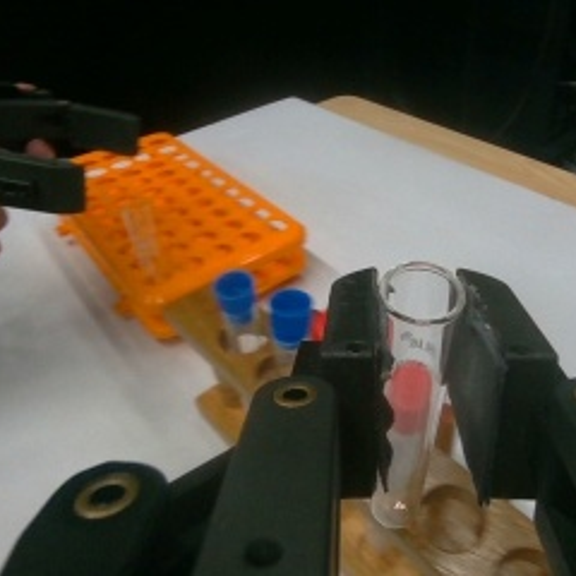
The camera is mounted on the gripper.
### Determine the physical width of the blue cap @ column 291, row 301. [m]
The true width of the blue cap @ column 291, row 301 is 0.014 m.

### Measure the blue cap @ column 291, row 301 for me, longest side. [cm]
The real-world length of the blue cap @ column 291, row 301 comes to approximately 2.1 cm.

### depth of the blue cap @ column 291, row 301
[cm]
Seen from the camera, the blue cap @ column 291, row 301 lies at a depth of 19.4 cm.

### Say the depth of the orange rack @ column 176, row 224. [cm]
In this image, the depth of the orange rack @ column 176, row 224 is roughly 38.8 cm.

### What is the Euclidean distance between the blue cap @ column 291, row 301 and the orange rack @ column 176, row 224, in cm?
The distance of the blue cap @ column 291, row 301 from the orange rack @ column 176, row 224 is about 23.0 cm.

